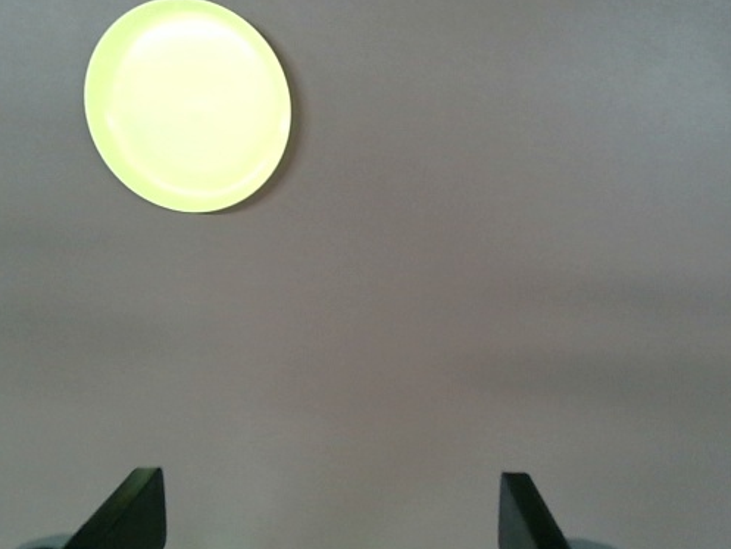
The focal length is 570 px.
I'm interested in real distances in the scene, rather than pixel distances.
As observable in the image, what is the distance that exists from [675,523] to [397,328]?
0.384 meters

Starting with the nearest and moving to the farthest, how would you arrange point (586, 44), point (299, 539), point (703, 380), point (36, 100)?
point (586, 44) < point (36, 100) < point (703, 380) < point (299, 539)

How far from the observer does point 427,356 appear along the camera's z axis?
0.577 meters

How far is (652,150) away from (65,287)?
582 mm

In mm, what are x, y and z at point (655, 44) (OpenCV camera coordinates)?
(255, -202, 493)

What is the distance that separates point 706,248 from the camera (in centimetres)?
53.7

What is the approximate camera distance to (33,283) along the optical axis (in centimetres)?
57.4

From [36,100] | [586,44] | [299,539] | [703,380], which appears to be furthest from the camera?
[299,539]

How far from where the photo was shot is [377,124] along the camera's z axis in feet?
1.709

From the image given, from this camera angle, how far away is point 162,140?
0.530 meters

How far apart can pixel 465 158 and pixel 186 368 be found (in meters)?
0.352

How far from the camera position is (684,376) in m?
0.571

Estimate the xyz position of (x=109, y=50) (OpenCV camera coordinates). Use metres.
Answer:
(-0.225, -0.197, 0.502)

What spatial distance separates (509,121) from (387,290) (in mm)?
195

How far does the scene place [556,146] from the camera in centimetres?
51.9

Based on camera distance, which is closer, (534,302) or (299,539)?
(534,302)

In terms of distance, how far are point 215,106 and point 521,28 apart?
0.921ft

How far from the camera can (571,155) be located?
521mm

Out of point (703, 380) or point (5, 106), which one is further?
point (703, 380)

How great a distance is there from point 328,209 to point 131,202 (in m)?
0.190

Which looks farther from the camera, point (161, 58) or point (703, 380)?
point (703, 380)

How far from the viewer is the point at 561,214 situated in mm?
535

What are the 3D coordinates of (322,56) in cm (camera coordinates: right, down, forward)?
(-3.8, -19.4, 50.8)
